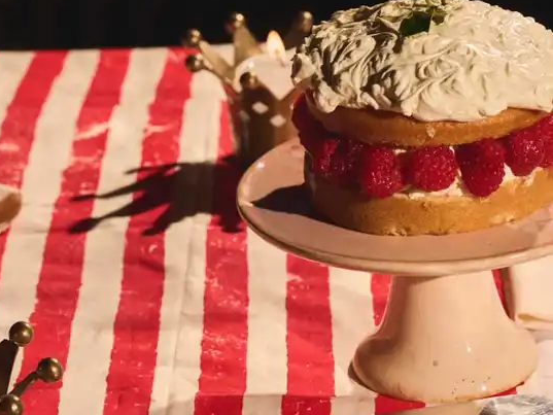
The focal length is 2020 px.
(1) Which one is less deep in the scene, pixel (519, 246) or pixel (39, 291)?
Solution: pixel (519, 246)
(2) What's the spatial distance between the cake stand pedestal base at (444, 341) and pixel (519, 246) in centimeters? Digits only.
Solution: 8.1
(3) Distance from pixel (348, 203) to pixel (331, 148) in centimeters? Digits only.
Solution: 3.2
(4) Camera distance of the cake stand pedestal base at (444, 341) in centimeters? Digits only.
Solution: 111.8
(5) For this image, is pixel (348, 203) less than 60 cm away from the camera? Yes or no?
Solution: No.
